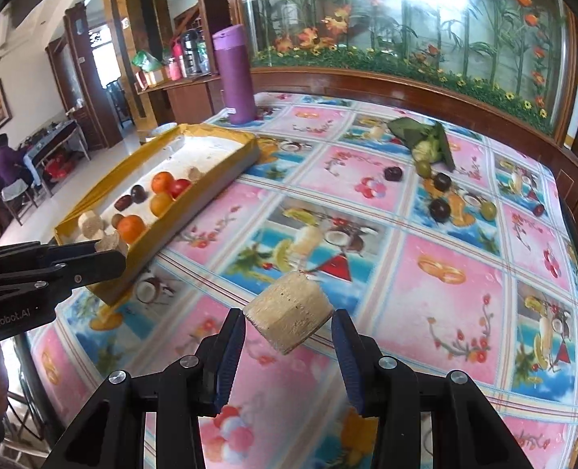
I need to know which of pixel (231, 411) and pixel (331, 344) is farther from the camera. pixel (331, 344)
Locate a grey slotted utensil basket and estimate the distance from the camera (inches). not in frame
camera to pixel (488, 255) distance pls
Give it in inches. about 8.3 in
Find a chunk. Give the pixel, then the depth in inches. (290, 318), 4.5 in
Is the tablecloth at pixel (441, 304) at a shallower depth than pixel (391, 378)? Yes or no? no
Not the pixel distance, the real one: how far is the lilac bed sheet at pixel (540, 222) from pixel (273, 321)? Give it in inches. not in view
